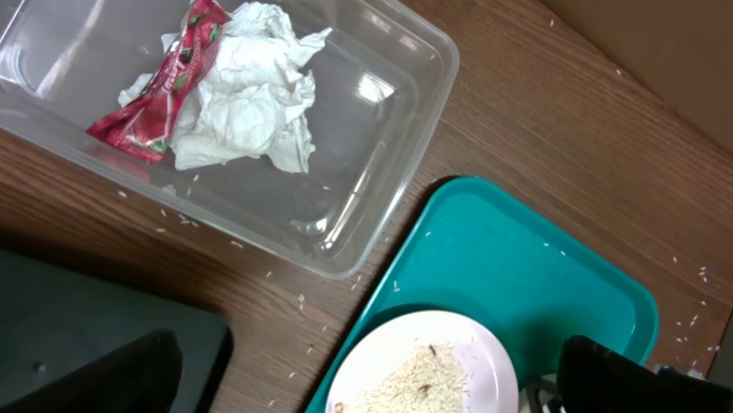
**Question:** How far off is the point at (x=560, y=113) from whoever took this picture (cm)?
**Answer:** 41.2 cm

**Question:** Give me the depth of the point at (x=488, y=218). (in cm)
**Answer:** 39.4 cm

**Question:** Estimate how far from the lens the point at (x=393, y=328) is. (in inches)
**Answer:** 14.4 in

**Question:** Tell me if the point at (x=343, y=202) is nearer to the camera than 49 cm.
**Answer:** yes

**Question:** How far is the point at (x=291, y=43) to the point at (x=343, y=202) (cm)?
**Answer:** 14.0 cm

